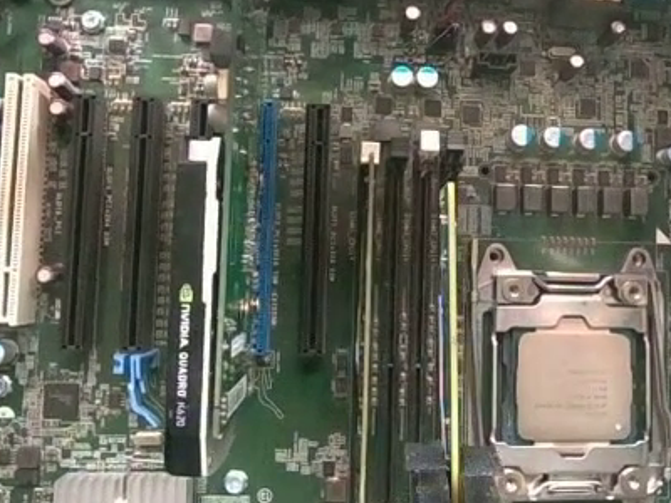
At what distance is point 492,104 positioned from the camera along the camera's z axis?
24.8 cm

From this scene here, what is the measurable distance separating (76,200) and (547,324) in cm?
17.2

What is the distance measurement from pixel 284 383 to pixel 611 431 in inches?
4.75

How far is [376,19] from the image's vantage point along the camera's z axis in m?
0.25

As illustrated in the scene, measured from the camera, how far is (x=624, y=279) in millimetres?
240

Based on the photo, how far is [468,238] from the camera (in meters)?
0.24

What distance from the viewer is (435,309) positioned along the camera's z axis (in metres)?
0.24

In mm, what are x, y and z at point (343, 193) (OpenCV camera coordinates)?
(3, -22, 247)

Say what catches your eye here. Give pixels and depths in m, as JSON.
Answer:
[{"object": "silver CPU socket", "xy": [576, 379], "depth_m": 0.237}]

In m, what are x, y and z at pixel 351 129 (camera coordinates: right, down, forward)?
(0.006, -0.045, 0.247)

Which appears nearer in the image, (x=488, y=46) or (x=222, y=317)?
(x=222, y=317)

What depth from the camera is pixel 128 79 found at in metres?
0.25

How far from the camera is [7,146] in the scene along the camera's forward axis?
0.768 feet

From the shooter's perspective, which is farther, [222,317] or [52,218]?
[52,218]

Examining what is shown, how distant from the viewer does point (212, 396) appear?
0.18 meters

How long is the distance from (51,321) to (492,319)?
15.8cm
